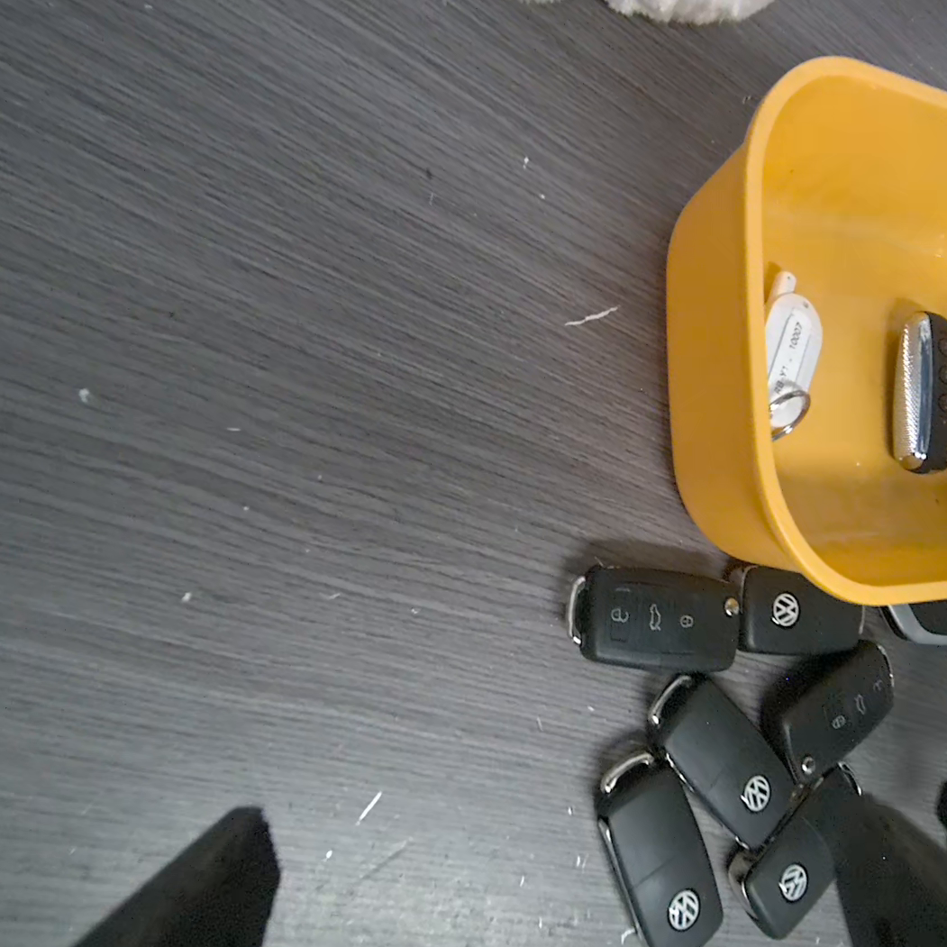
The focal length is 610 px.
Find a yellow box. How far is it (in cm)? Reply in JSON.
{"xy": [885, 188], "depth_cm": 26.5}
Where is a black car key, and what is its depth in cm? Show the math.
Location: (656, 849)
Endpoints: (615, 874), (702, 842)
Apparent span = √((702 - 615)² + (874 - 842)²) = 93 px
Actual span ≈ 3.4 cm
Distance from the camera = focal length × actual span / apparent span = 610 × 3.4 / 93 = 22.3 cm
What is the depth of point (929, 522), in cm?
28.5
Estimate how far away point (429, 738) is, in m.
0.198
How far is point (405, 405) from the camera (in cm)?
20.1
